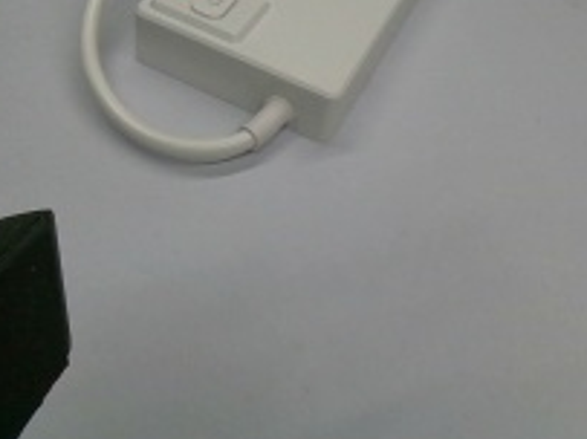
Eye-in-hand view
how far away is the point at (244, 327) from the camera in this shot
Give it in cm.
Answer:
19.8 cm
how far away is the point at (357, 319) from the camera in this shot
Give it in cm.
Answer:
20.4 cm
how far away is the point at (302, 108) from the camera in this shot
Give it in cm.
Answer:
23.7 cm
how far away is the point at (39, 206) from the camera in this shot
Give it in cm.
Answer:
21.3 cm
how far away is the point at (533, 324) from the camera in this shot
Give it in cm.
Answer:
21.2 cm
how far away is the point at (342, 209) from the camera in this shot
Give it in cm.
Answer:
22.9 cm
